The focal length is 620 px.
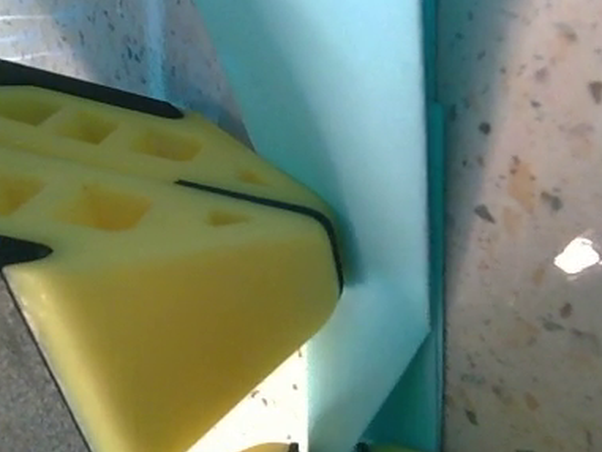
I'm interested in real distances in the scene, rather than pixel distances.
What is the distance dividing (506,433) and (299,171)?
0.145 ft

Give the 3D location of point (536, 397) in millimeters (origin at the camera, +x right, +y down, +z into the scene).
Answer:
(27, 19, 69)

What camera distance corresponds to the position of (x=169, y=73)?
0.415 feet

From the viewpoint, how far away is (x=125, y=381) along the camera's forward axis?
0.07 m

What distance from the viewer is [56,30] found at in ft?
0.60

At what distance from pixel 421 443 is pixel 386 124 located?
0.145 ft

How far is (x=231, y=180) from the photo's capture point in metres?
0.09

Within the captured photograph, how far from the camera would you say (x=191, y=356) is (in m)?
0.07

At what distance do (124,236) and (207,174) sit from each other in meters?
0.02

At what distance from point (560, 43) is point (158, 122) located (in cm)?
6.5

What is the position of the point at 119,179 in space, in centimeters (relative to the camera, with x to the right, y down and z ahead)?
(-2.4, -0.6, 8.1)

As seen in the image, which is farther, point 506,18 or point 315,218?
point 315,218

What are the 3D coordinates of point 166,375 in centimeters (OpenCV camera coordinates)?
(-1.6, 1.7, 7.2)

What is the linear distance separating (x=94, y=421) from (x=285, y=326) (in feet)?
0.08

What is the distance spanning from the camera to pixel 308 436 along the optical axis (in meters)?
0.10

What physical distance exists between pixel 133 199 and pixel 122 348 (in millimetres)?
20

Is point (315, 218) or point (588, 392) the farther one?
point (315, 218)

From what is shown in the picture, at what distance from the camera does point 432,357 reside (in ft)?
0.26

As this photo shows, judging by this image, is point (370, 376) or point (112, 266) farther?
point (370, 376)

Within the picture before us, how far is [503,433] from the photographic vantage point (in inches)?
2.92

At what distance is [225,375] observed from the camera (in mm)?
76
